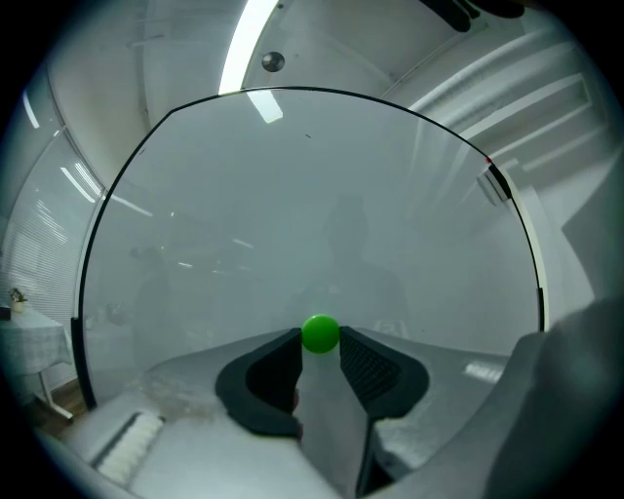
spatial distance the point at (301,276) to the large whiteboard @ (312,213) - 60 mm.
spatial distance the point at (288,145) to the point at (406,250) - 191 mm.
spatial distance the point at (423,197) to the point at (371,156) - 91 mm.
